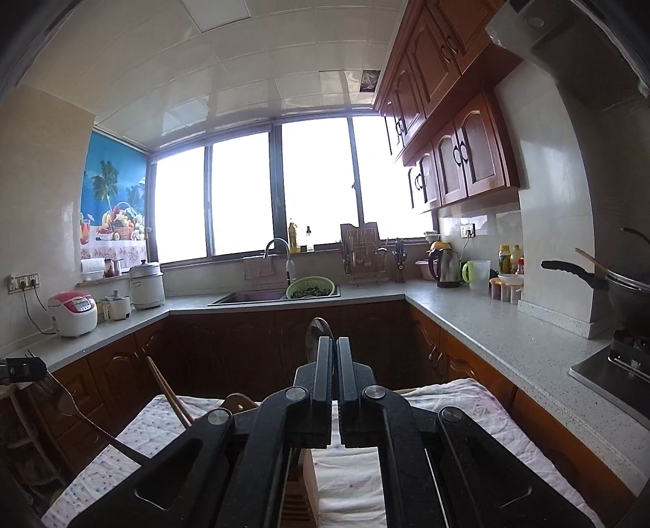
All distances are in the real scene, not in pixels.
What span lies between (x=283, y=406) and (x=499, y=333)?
0.748 metres

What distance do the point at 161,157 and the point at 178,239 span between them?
909 mm

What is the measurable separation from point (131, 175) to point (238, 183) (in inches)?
43.62

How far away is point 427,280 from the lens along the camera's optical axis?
163.9 cm

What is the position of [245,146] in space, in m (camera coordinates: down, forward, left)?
(-1.216, 1.967, 0.778)

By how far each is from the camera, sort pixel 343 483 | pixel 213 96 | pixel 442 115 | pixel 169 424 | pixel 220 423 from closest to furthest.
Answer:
pixel 220 423 < pixel 343 483 < pixel 169 424 < pixel 442 115 < pixel 213 96

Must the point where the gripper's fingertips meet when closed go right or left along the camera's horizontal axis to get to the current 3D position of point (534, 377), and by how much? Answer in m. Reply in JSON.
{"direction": "right", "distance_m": 0.415}

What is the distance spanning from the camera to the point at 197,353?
1.377 m

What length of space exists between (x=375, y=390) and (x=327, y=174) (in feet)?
6.984

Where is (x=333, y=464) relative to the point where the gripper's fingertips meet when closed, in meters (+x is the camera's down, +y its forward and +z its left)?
(0.257, 0.189, -0.004)

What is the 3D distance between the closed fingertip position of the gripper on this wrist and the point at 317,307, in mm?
1206

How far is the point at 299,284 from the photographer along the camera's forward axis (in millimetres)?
1671

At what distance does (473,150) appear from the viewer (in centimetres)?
86.2

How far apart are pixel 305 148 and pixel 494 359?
2088 mm

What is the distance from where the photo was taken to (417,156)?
149.5 centimetres

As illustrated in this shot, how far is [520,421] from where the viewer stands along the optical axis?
357mm

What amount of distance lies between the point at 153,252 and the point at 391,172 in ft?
7.737

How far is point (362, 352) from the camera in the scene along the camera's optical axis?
1.354 metres

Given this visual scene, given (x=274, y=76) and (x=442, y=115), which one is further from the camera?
(x=274, y=76)

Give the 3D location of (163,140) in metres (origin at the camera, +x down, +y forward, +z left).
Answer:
(-1.377, 1.796, 1.664)

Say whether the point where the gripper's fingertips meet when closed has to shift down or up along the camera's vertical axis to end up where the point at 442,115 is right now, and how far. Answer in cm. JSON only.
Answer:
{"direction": "up", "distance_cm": 82.5}

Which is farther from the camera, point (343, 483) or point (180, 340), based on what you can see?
point (180, 340)

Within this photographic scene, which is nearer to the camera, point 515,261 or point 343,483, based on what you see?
point 343,483

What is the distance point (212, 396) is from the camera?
142.4cm

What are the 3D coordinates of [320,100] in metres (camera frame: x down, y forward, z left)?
(-1.478, 1.686, 0.078)

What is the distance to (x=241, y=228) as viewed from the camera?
205.8cm

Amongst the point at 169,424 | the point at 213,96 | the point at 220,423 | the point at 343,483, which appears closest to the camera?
the point at 220,423
